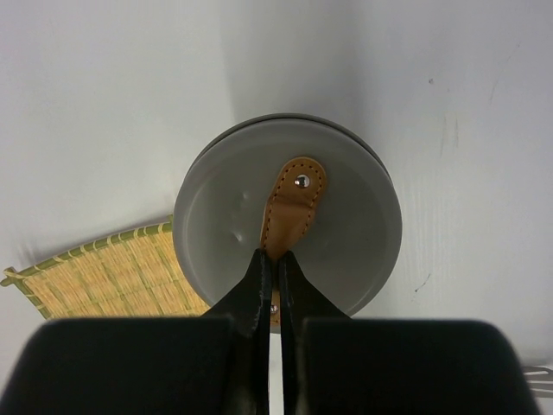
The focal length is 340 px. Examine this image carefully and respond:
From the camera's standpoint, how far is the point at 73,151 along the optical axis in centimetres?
33.2

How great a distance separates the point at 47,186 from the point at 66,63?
0.124 metres

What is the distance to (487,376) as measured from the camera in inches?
1.20

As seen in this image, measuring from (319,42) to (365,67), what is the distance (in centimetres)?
4.4

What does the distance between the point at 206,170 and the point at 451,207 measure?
254 mm

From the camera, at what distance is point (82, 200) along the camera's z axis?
1.135ft

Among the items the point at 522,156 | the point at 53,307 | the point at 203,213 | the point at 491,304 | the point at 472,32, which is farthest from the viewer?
the point at 53,307

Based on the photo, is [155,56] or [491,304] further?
[491,304]

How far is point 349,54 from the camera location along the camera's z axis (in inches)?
11.11

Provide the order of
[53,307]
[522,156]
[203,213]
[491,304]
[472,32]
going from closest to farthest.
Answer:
[203,213] < [472,32] < [522,156] < [491,304] < [53,307]

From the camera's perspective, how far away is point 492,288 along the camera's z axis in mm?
327

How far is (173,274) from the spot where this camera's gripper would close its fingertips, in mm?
235

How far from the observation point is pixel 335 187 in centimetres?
13.8

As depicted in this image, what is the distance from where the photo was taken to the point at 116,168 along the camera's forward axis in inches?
13.09

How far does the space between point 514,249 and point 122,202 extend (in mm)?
384

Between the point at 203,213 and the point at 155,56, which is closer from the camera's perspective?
the point at 203,213

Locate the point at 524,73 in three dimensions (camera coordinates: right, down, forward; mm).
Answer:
(199, -112, 273)

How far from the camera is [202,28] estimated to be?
0.289 m

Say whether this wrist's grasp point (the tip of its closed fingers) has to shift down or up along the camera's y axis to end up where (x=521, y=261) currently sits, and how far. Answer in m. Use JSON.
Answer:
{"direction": "down", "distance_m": 0.028}

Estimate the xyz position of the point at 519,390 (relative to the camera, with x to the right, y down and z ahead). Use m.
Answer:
(0.021, 0.016, 0.030)

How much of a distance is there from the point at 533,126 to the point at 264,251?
0.280 meters

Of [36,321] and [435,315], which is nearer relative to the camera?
[435,315]

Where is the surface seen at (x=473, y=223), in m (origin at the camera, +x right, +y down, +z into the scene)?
(0.179, 0.011, 0.311)

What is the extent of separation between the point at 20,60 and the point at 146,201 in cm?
17.2

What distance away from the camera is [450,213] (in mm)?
311

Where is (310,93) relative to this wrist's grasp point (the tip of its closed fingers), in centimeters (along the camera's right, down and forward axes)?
(2.9, -12.2, 14.5)

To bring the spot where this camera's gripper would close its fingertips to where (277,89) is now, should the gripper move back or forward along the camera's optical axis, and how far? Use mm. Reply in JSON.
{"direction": "forward", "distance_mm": 147}
